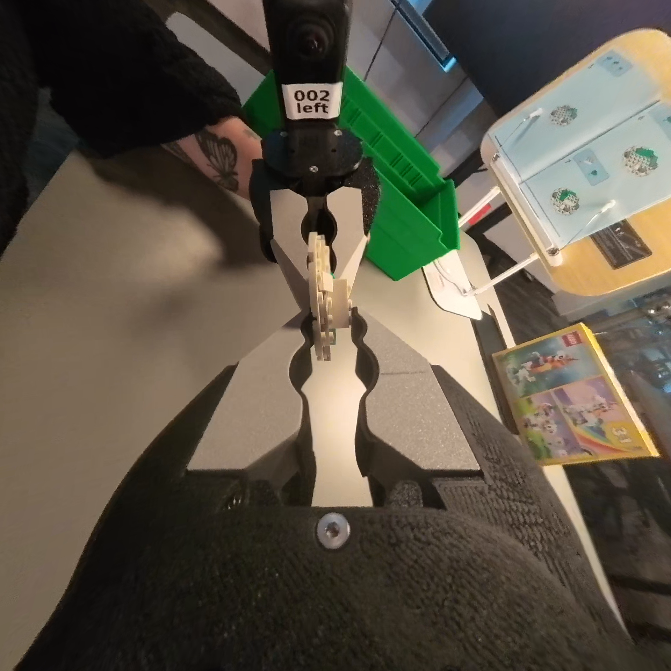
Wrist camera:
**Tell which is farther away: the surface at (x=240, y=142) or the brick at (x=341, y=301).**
the surface at (x=240, y=142)

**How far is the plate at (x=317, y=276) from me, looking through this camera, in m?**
0.117 meters

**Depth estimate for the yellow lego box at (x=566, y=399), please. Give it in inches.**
16.7 inches

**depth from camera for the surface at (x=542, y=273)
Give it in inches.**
163.1 inches

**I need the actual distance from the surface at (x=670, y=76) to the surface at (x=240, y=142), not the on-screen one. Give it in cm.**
55.4 centimeters

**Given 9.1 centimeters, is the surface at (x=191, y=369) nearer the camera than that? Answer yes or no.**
no

